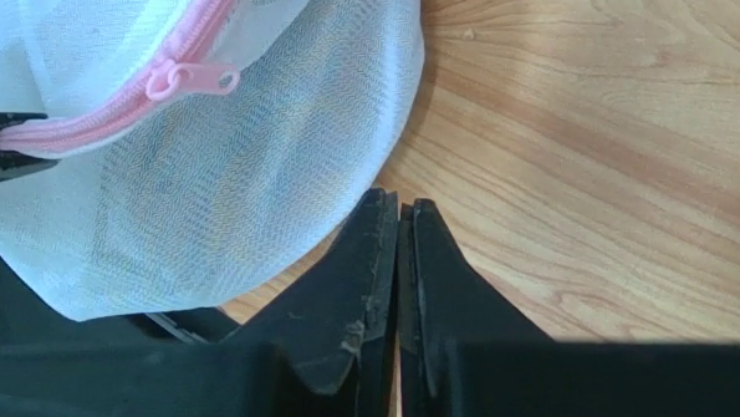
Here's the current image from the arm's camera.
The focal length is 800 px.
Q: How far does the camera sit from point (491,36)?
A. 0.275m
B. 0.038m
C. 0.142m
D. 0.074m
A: A
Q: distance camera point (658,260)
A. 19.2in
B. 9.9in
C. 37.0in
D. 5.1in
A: B
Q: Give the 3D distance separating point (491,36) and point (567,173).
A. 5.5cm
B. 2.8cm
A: A
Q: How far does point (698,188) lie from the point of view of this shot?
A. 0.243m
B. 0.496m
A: A
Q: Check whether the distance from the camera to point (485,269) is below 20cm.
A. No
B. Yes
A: A
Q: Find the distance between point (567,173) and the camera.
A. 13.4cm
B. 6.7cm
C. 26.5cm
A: C
